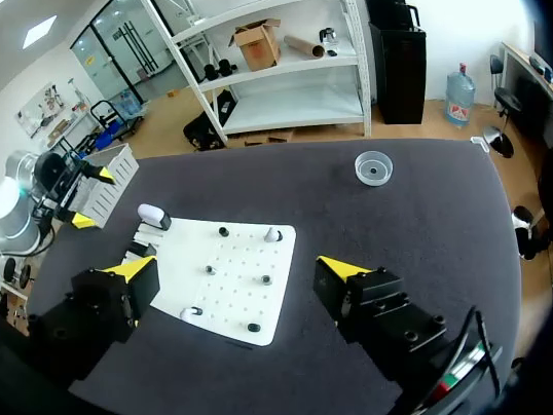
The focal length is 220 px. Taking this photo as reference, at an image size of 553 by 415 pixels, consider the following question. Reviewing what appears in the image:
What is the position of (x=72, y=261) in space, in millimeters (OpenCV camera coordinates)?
(-518, 164, 367)

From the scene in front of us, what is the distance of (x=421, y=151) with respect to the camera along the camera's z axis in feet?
1.01

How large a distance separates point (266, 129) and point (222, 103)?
51.8 centimetres

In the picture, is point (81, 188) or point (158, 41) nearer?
point (81, 188)

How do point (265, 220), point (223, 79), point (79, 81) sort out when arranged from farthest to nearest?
point (79, 81)
point (223, 79)
point (265, 220)

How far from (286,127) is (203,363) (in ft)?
5.31

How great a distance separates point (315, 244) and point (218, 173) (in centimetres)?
23.6

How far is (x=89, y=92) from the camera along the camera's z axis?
2609 mm

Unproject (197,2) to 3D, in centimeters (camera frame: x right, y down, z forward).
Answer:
(-48.6, -143.1, 93.0)

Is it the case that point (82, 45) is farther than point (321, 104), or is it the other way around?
point (82, 45)

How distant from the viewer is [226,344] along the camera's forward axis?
0.736ft

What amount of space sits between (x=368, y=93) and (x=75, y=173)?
4.672 ft

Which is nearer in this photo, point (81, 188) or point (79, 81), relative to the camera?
point (81, 188)

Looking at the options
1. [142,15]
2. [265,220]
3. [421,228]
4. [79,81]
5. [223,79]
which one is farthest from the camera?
[79,81]

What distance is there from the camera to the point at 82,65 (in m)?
2.24

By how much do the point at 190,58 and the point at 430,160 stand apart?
348.8 cm

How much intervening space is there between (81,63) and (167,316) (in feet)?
16.45

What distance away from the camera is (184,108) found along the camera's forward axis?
2.51 metres

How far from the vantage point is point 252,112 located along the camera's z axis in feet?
5.38

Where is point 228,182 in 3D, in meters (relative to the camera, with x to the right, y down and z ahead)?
(-0.085, -0.045, 0.382)

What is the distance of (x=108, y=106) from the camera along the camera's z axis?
2.86 meters

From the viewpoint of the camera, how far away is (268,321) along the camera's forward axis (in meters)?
0.23

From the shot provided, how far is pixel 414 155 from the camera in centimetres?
30.9
